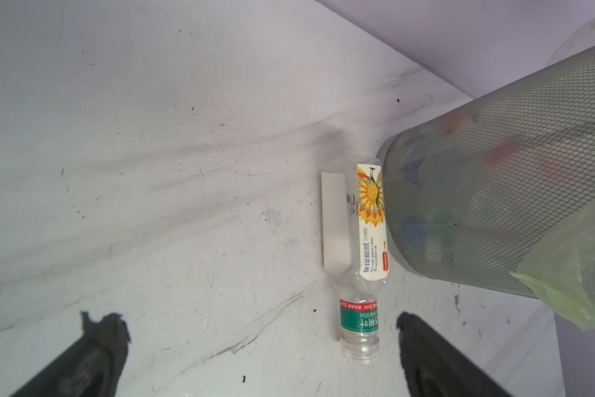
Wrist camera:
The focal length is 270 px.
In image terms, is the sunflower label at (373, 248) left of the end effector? Nope.
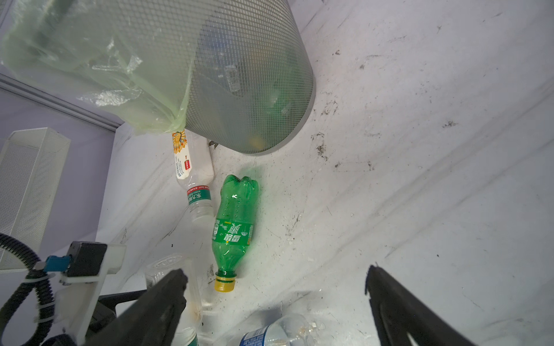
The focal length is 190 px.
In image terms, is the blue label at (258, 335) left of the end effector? Yep.
